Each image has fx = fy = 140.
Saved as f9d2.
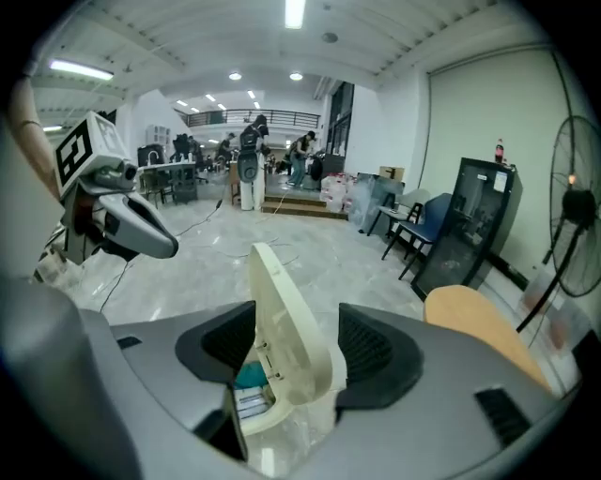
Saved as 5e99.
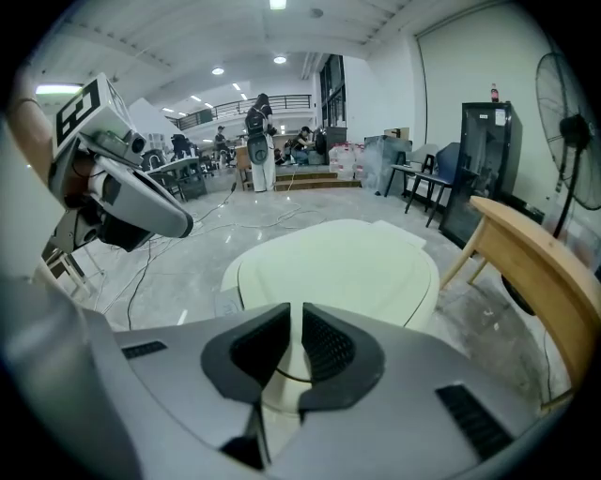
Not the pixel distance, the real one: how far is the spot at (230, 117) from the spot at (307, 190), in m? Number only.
4.23
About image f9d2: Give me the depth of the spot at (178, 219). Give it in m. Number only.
1.62
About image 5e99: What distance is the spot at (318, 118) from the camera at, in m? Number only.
3.92
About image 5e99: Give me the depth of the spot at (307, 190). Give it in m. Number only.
2.08
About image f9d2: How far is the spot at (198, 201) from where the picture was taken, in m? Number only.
2.46
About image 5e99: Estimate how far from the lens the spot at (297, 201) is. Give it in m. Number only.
1.68
